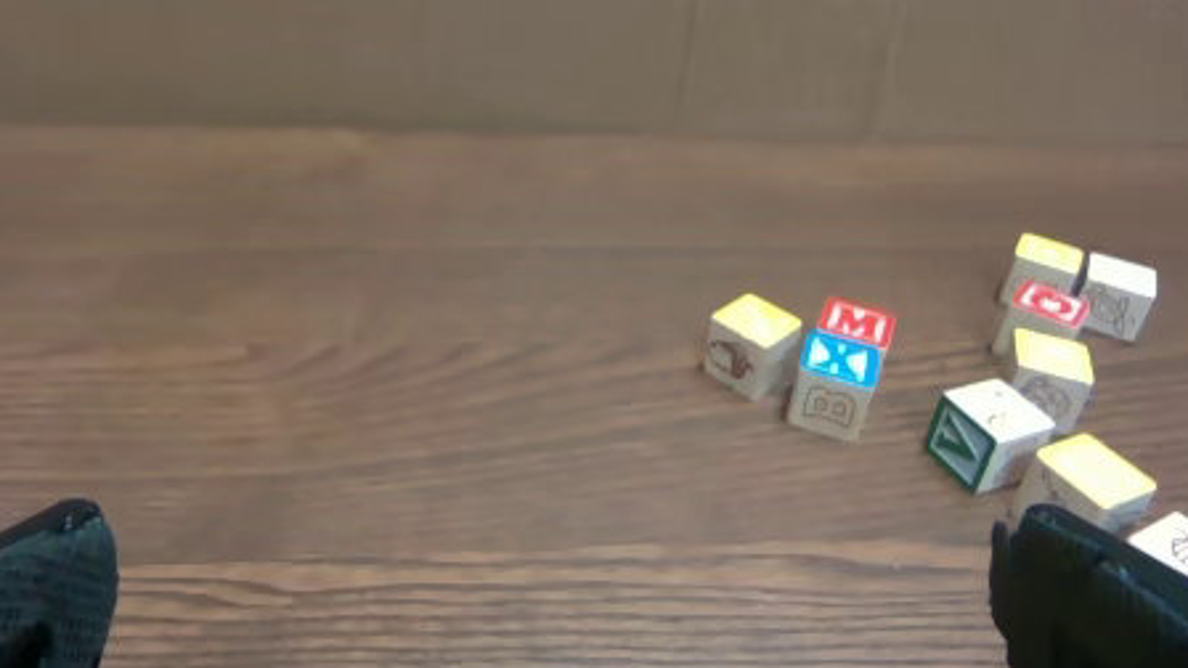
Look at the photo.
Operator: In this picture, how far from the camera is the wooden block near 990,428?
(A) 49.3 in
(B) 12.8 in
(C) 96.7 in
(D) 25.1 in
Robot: (B)
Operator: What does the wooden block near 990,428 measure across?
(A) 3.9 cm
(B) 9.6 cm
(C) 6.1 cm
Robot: (A)
